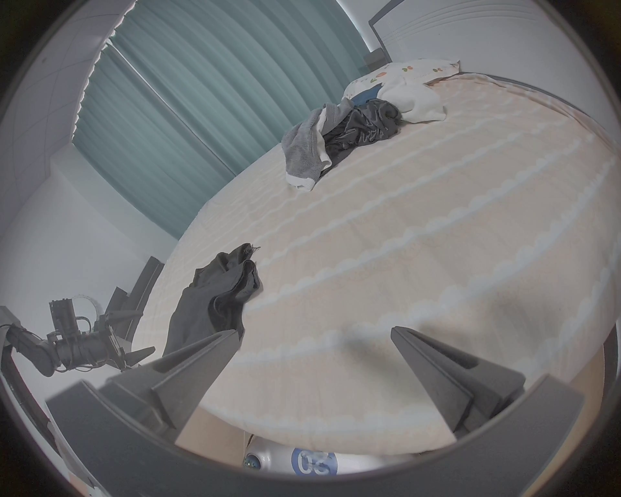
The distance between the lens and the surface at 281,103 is 1147 mm.
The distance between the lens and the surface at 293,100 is 1138 mm.
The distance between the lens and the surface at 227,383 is 175 mm.
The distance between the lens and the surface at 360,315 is 147 mm.
